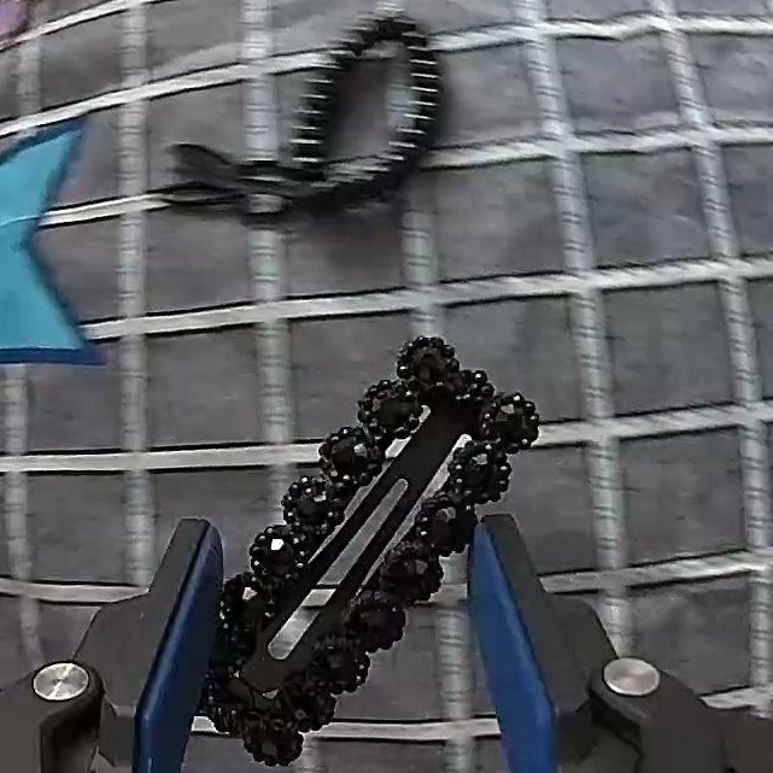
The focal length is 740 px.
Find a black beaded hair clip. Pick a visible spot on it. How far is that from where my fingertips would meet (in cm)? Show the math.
Where the fingertips would meet: at (347, 559), depth ≈ 12.9 cm
Black beaded hair clip: at (270, 692), depth ≈ 11.5 cm
Ahead = object depth − fingertip depth = 11.5 − 12.9 = -1.4 cm
Right of the fingertips ≈ -1.3 cm
Down from the fingertips ≈ 2.0 cm
Total distance = √(ahead² + right² + down²) = √((-1.4)² + (-1.3)² + 2.0²) = 2.8 cm
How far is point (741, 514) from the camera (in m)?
0.175
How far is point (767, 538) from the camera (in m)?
0.173
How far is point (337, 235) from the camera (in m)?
0.208
